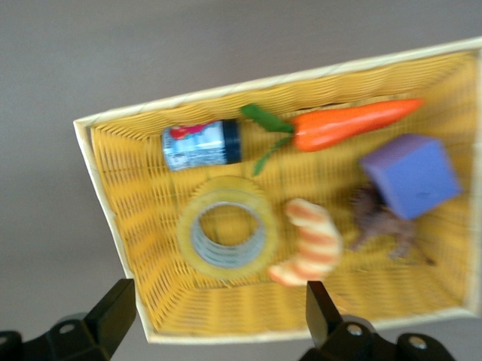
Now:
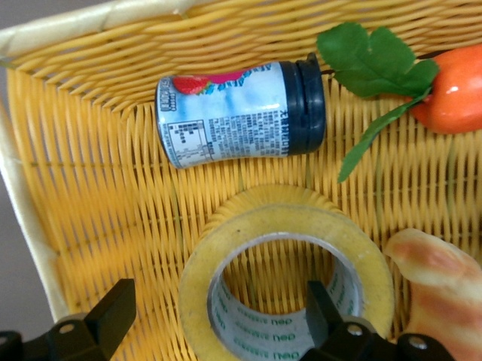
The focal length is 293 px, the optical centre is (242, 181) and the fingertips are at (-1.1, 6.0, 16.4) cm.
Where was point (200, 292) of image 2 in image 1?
[186, 230]
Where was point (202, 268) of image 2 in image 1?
[187, 219]
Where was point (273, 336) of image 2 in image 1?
[226, 255]
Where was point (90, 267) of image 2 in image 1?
[130, 221]
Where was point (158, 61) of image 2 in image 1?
[162, 120]
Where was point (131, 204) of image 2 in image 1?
[147, 187]
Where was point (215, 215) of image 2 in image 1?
[194, 193]
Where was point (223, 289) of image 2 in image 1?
[199, 231]
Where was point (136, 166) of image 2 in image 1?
[150, 167]
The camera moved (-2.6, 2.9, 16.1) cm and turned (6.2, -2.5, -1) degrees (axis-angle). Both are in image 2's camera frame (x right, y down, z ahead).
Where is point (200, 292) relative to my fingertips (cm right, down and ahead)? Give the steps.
Match in image 1: (186, 230)
Lens distortion: small
Corrected for the turn = (186, 230) rotated by (-6.2, 2.5, 1) degrees = (197, 262)
Parallax in y = 262 - 292 = -30 px
Pixels from centre = 262 - 181 = 81 px
Depth = (focal length * move down - pixels from centre * move ahead) / parallax = (293 * 2.9 - 81 * 16.1) / (-30) = (849.7 - 1304.1) / (-30) = -454.4 / (-30) = 15.1 cm
Right of the camera = (x - centre x) * depth / focal length = (200 - 242) * 15.1 / 293 = -2.2 cm
Down from the camera = (y - centre y) * depth / focal length = (292 - 181) * 15.1 / 293 = 5.7 cm
From the fingertips = (right, down, depth) - fingertips = (-2.2, 5.7, 15.1) - (-1.1, 6.0, 16.4) = (-1.1, -0.3, -1.3) cm
Would closing now pinch that exact spot? yes
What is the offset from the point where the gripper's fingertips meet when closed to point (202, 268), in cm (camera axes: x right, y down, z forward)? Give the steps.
Match in image 1: (187, 219)
Lens distortion: small, but the point shifts too little to triangulate reliably
Estimated depth: about 14.9 cm
Right of the camera = (x - centre x) * depth / focal length = (202 - 242) * 14.9 / 293 = -2.0 cm
Down from the camera = (y - centre y) * depth / focal length = (268 - 181) * 14.9 / 293 = 4.4 cm
From the fingertips = (right, down, depth) - fingertips = (-2.0, 4.4, 14.9) - (-1.1, 6.0, 16.4) = (-0.9, -1.6, -1.5) cm
Would closing now pinch that exact spot? maybe
